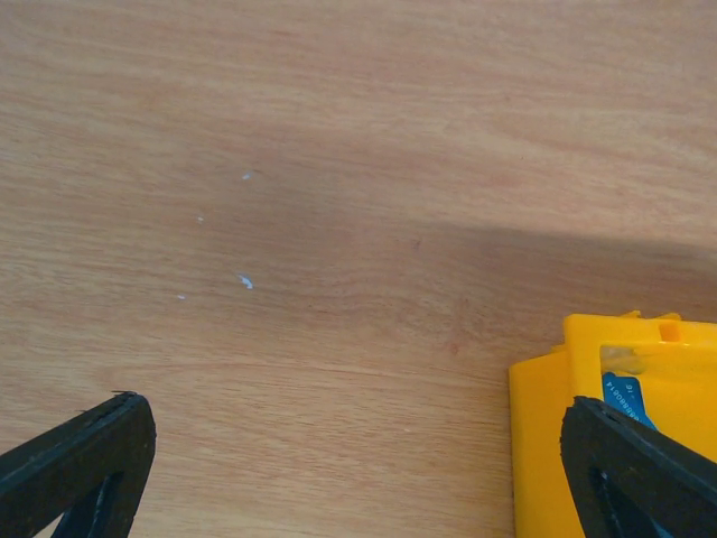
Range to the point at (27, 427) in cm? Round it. 20cm.
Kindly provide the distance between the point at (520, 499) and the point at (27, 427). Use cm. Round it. 22cm.
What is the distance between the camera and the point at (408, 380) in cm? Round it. 21cm.
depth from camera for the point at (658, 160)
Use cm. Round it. 26cm.
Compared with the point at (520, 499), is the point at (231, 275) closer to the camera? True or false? False.
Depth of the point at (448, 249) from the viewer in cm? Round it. 24cm.
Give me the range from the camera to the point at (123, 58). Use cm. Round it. 26cm.
